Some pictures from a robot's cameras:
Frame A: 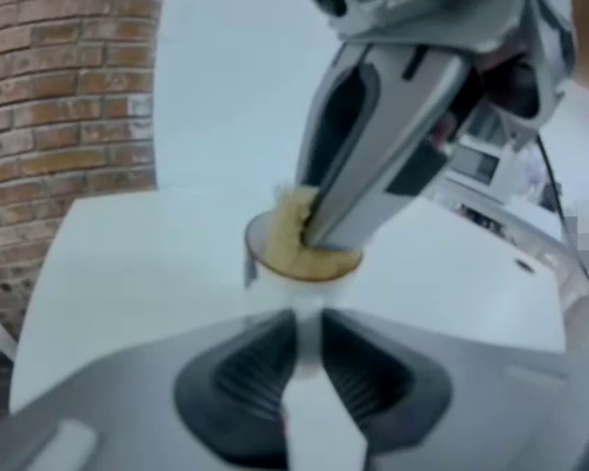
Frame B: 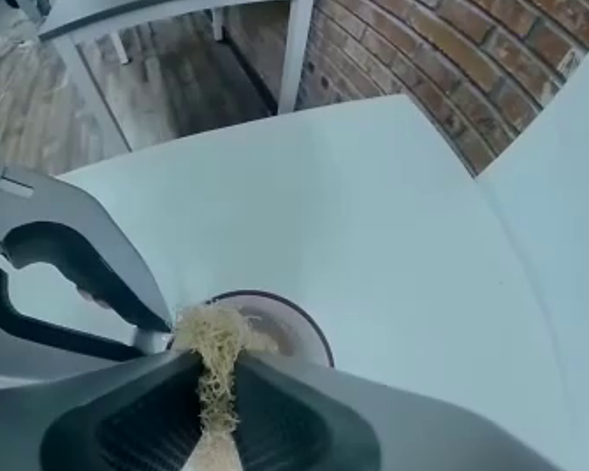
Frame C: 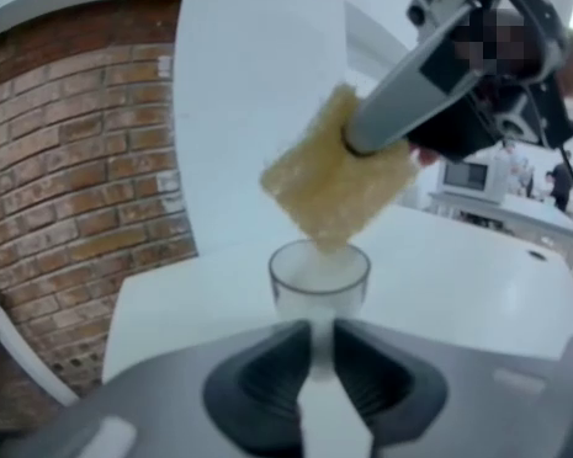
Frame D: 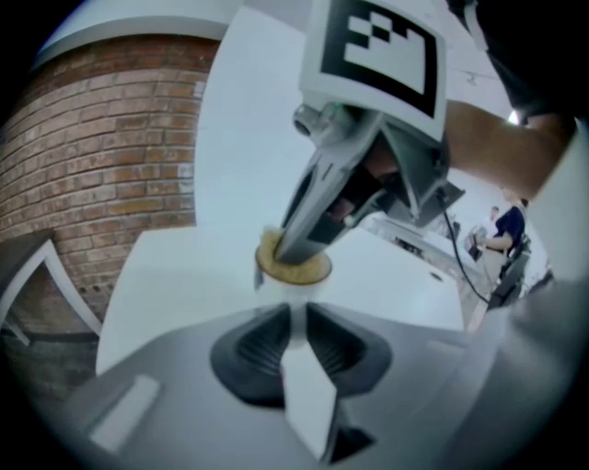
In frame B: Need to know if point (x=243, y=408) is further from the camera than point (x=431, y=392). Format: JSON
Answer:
{"answer": false}
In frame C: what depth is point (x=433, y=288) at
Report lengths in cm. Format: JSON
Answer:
{"answer_cm": 20.0}
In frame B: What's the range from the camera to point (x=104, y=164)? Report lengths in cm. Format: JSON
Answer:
{"answer_cm": 22.9}
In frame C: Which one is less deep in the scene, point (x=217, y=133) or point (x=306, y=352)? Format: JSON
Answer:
{"answer": "point (x=306, y=352)"}
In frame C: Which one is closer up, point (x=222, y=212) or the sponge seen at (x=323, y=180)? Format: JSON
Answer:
{"answer": "sponge seen at (x=323, y=180)"}
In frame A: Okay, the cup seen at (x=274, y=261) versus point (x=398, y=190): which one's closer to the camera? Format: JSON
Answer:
{"answer": "point (x=398, y=190)"}
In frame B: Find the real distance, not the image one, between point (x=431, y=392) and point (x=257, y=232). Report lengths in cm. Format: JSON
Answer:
{"answer_cm": 20.3}
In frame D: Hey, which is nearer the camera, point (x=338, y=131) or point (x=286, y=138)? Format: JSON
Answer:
{"answer": "point (x=338, y=131)"}
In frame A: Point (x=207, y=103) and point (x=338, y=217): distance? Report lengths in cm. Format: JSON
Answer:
{"answer_cm": 35.6}
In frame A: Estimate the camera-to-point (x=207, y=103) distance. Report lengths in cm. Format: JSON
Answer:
{"answer_cm": 30.8}
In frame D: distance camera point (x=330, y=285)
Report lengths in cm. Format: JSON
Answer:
{"answer_cm": 23.6}
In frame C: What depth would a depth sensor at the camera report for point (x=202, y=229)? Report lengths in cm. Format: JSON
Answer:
{"answer_cm": 35.1}
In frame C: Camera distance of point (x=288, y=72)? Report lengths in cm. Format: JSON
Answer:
{"answer_cm": 32.9}
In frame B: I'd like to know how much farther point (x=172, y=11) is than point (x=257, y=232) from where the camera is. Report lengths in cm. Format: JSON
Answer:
{"answer_cm": 25.8}
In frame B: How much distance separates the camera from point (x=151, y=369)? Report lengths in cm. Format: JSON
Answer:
{"answer_cm": 7.6}
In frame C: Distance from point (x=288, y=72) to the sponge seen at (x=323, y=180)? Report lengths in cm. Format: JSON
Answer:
{"answer_cm": 38.8}
